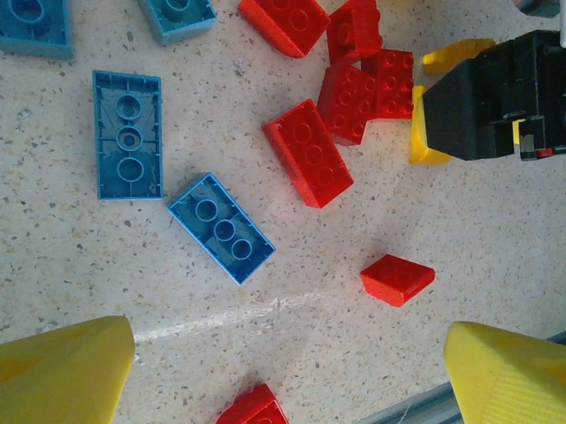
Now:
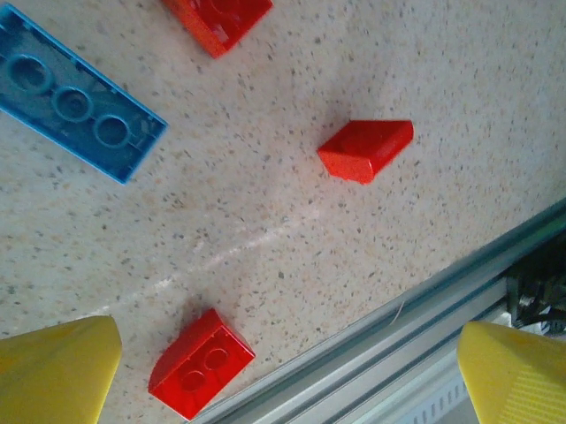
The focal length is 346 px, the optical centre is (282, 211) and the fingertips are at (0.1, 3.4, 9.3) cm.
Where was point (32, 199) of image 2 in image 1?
[171, 281]
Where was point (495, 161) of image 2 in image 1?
[493, 298]
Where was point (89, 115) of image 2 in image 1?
[231, 238]
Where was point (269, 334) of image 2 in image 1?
[298, 414]
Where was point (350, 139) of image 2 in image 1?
[386, 270]
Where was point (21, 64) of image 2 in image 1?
[203, 203]
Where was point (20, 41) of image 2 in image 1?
[205, 191]
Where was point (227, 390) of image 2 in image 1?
out of view
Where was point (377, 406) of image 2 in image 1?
out of view
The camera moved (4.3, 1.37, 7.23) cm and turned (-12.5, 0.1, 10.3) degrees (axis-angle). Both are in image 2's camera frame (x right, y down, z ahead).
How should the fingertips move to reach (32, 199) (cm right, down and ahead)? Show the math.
In image 1: (171, 281)
Lens distortion: small
With the camera's turn undone = (171, 281) rotated by (12.5, -0.1, -10.3) degrees = (180, 223)
Disparity in x = 180 - 32 = 148 px
Pixels from centre = 180 - 282 = -102 px
Depth = (focal length * move right - pixels from centre * move ahead) / disparity = (346 * 4.3 - (-102) * 7.23) / 148 = (1487.8 - (-737.46)) / 148 = 2225.26 / 148 = 15.0 cm
Right of the camera: about -11.0 cm
Down from the camera: about -0.5 cm
From the fingertips = (right, down, depth) - fingertips = (-11.0, -0.5, 15.0) - (0.1, 3.4, 9.3) = (-11.1, -3.9, 5.7) cm
Would closing now pinch that exact spot? no
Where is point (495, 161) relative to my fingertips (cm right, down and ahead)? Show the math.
In image 1: (493, 298)
Lens distortion: small, but the point shifts too little to triangulate reliably
Estimated depth: about 28.2 cm
Right of the camera: about 17.6 cm
Down from the camera: about -4.2 cm
From the fingertips = (right, down, depth) - fingertips = (17.6, -4.2, 28.2) - (0.1, 3.4, 9.3) = (17.5, -7.6, 18.9) cm
Would closing now pinch that exact spot? no
